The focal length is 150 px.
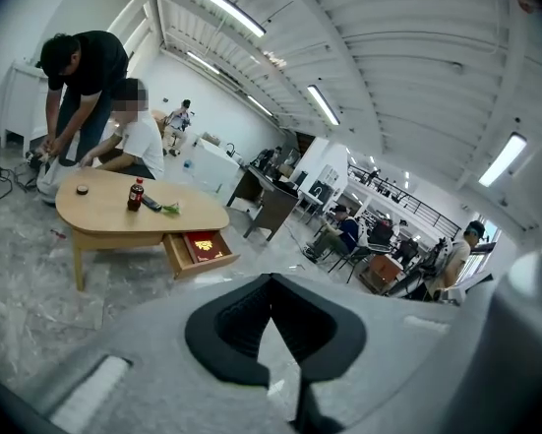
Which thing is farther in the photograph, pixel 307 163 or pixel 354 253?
pixel 307 163

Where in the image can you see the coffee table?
[109, 213]

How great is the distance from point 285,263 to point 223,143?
16.285 feet

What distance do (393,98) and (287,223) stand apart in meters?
3.077

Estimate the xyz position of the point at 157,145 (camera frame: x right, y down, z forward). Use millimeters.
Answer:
(-856, -522, 877)

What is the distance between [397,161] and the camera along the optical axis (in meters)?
2.706

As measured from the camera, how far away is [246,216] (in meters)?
2.439

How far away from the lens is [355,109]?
236.4cm

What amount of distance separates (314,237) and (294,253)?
1.458m

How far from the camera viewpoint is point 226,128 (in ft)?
15.677

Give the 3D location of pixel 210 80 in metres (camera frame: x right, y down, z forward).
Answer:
(-2.064, -4.584, 3.606)

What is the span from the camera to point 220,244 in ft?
2.948

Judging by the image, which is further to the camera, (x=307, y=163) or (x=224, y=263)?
(x=307, y=163)

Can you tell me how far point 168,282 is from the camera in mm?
825

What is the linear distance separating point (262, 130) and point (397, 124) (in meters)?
4.559

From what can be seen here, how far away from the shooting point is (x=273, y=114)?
4785 mm

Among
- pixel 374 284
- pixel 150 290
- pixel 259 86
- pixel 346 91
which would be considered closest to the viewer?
pixel 150 290

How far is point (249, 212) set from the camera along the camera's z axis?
103.36 inches
